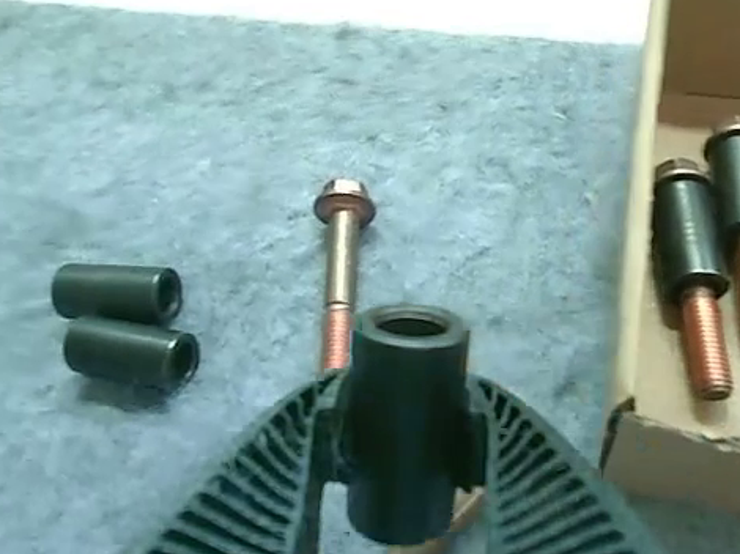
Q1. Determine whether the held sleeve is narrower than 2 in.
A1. Yes

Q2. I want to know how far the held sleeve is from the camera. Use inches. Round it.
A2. 4 in

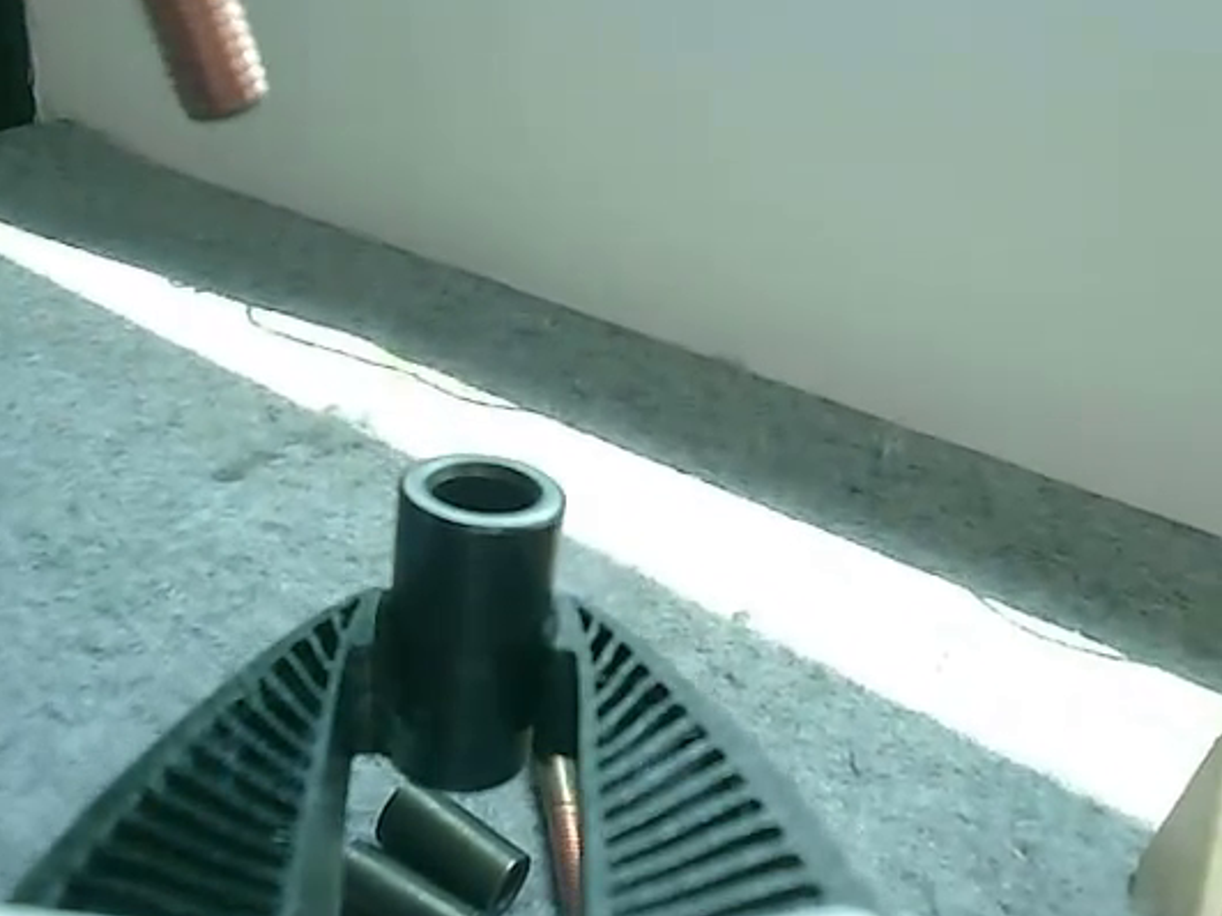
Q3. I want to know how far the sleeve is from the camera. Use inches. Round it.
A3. 5 in

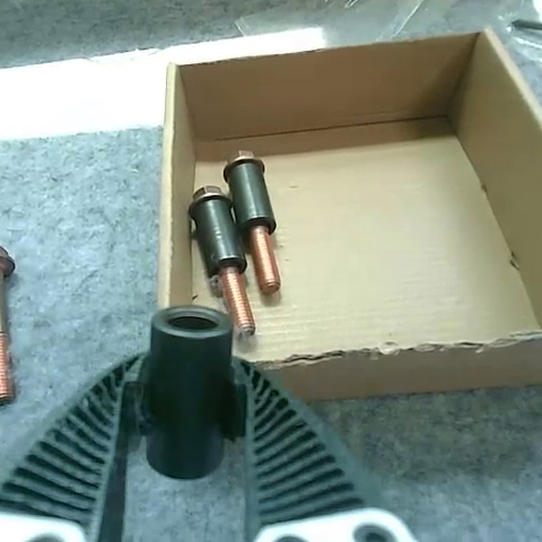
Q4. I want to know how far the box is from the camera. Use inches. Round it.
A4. 10 in

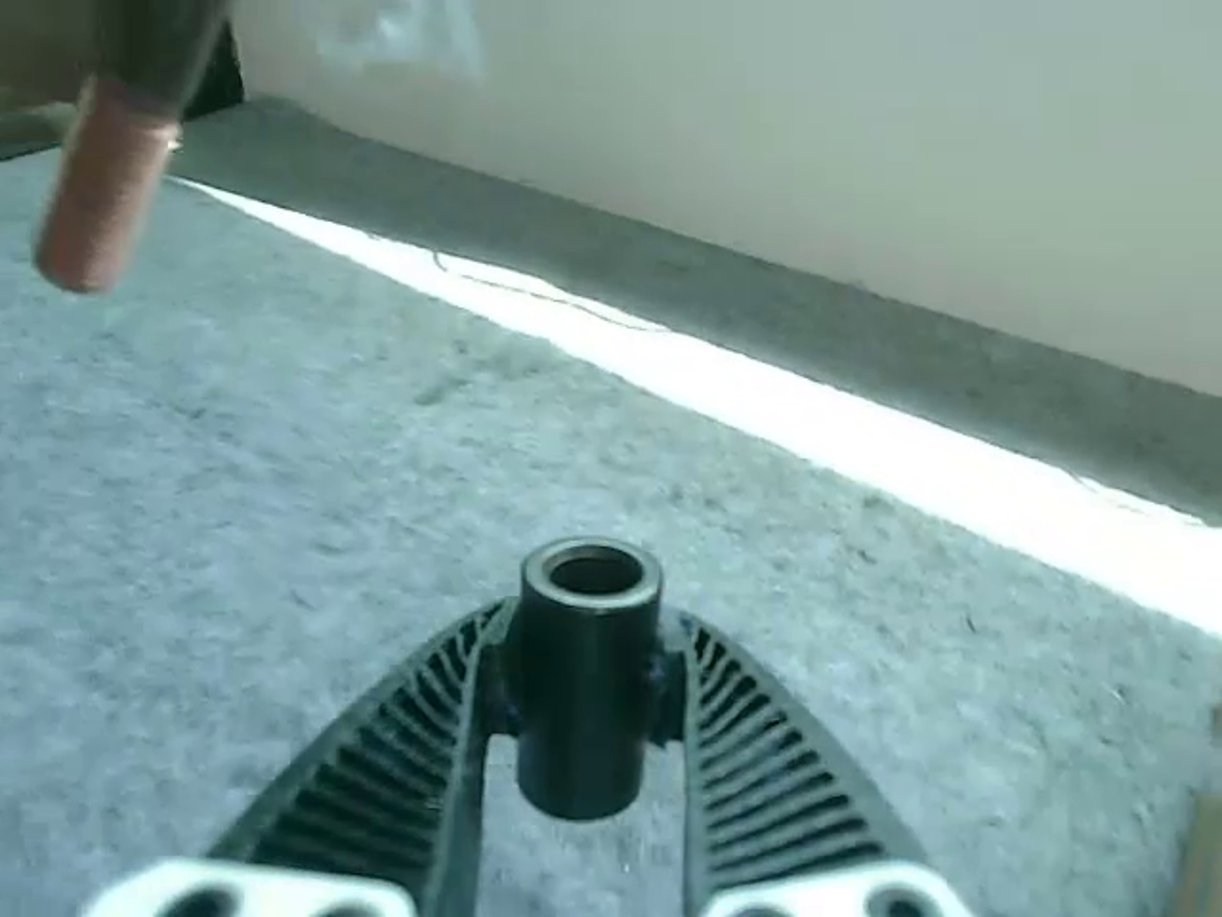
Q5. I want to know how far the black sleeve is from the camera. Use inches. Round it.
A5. 4 in

